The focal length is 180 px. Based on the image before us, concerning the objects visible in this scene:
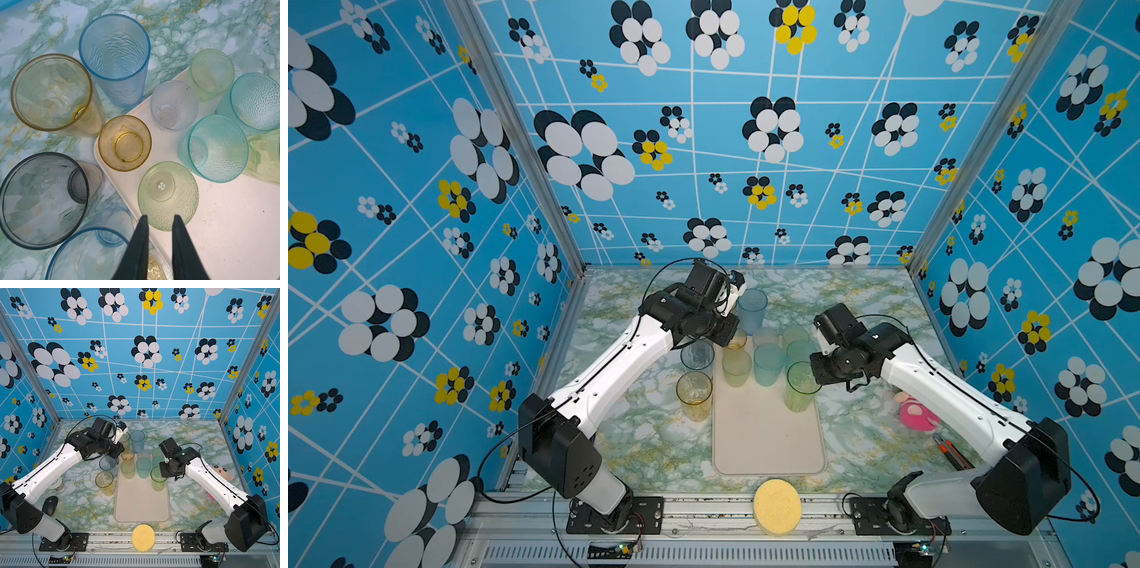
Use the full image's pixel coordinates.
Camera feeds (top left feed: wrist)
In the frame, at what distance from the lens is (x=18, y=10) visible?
14.34 inches

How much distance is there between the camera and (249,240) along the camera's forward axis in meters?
0.30

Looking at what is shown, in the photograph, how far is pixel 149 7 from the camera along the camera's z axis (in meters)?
0.36

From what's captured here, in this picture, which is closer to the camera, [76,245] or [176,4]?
[76,245]

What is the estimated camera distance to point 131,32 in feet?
0.74

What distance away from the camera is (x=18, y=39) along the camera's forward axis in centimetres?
35.5

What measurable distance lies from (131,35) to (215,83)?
0.14 metres

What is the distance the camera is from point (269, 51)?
13.64 inches

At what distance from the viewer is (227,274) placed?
0.983ft

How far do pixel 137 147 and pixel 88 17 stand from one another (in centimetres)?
27.4

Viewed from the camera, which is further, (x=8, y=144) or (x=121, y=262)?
(x=8, y=144)

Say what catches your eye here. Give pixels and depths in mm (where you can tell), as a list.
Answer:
- tray (237, 236): 306 mm
- pale blue tumbler (115, 57)

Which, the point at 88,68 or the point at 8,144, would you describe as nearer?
the point at 88,68

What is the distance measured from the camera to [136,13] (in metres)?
0.36

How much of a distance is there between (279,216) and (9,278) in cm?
45.5

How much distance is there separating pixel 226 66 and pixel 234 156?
13.8cm

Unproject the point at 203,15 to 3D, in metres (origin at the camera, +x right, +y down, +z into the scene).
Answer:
(0.142, -0.261, 0.358)

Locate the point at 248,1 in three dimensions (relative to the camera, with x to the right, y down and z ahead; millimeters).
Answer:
(255, -305, 361)
